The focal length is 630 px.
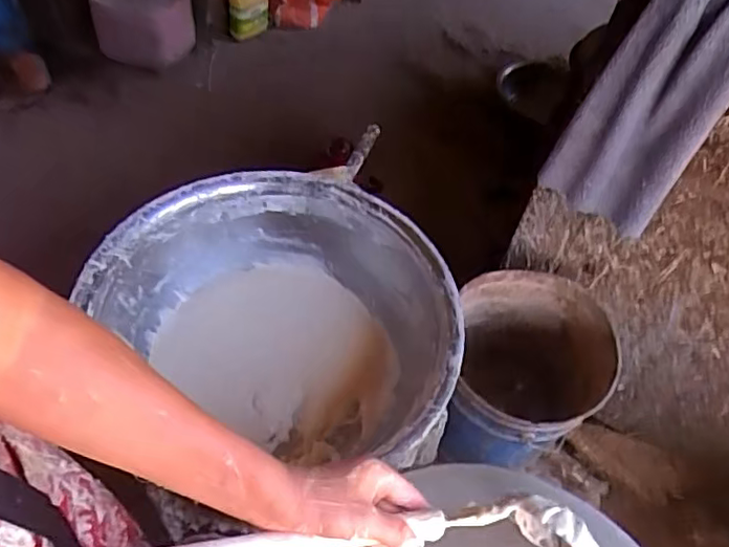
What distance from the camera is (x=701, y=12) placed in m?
0.807

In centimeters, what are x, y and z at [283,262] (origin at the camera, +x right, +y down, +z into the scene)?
(-14.7, -2.0, 113.2)

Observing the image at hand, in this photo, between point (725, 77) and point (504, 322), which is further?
point (504, 322)

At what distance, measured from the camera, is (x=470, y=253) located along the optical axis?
7.058 ft

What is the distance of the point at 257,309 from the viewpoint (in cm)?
109.7

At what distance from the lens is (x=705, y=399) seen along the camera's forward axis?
50.17 inches

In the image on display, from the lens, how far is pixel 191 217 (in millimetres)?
1049

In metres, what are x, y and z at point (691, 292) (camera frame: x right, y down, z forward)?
(0.590, 0.035, 1.142)

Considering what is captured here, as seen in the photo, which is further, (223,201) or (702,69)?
(223,201)

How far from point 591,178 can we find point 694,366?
476mm

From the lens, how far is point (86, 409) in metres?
0.398

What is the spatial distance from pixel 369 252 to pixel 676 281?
56.6 centimetres

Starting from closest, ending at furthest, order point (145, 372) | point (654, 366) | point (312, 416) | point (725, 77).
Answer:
point (145, 372) < point (725, 77) < point (312, 416) < point (654, 366)

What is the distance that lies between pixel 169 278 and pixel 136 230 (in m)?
0.102

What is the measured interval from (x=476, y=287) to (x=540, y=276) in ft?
0.426

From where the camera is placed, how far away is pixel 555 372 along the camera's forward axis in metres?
1.273

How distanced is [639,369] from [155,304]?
0.995 m

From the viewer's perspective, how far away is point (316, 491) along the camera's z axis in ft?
1.440

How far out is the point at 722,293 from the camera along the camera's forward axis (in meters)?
1.102

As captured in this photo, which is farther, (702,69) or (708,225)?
(708,225)

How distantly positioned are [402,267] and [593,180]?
346 mm

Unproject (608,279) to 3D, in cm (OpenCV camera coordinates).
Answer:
(47.1, 1.1, 122.3)

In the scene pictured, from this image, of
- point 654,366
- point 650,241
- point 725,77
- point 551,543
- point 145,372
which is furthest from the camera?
point 654,366
